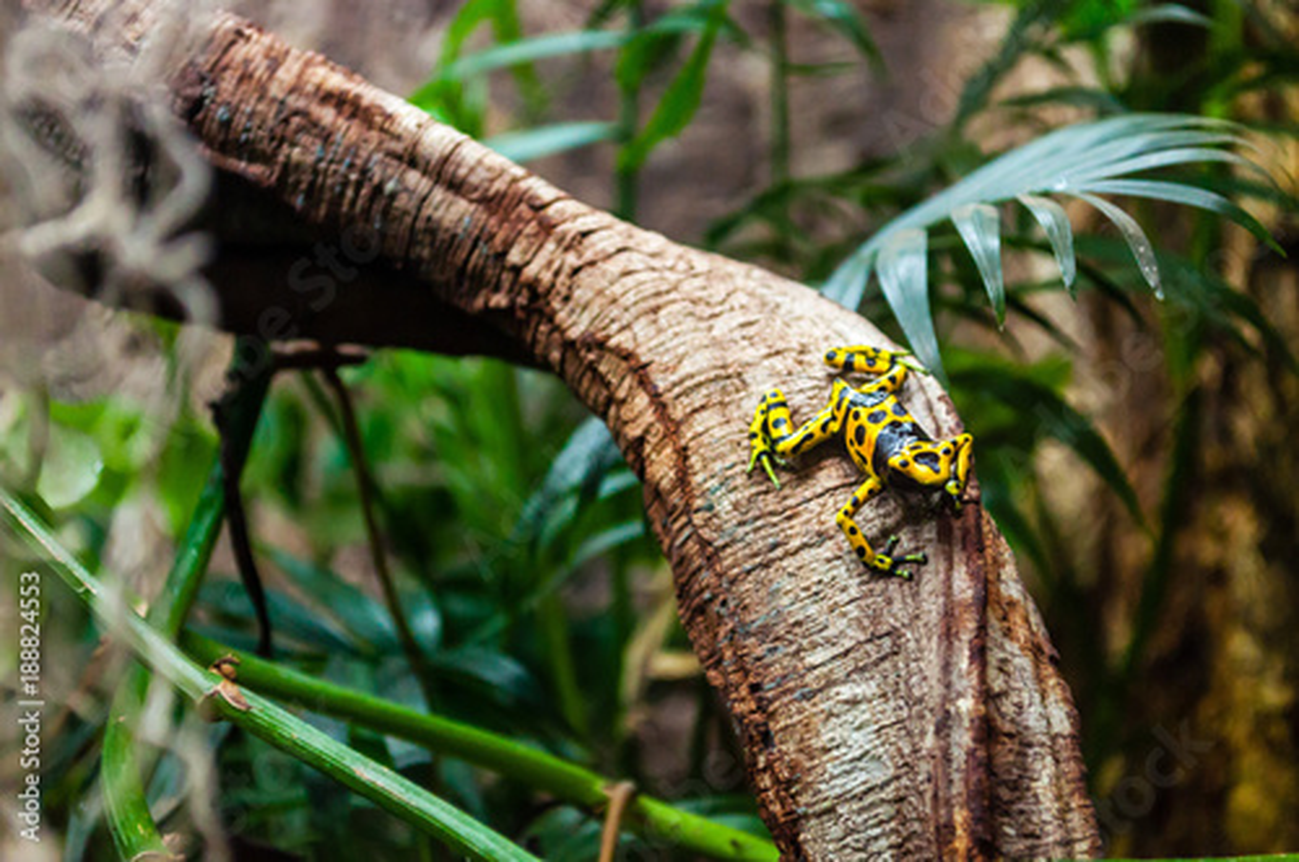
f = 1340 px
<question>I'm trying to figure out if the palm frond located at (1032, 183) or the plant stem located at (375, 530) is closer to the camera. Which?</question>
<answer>palm frond</answer>
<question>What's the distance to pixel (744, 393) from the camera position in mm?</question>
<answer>222</answer>
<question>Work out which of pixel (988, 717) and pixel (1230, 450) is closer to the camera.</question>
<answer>pixel (988, 717)</answer>
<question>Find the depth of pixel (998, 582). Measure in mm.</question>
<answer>202</answer>
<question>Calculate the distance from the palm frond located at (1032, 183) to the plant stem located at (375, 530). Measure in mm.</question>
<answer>162</answer>
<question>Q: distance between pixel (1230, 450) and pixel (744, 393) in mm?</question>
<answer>249</answer>
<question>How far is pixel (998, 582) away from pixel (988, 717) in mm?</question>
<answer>22</answer>
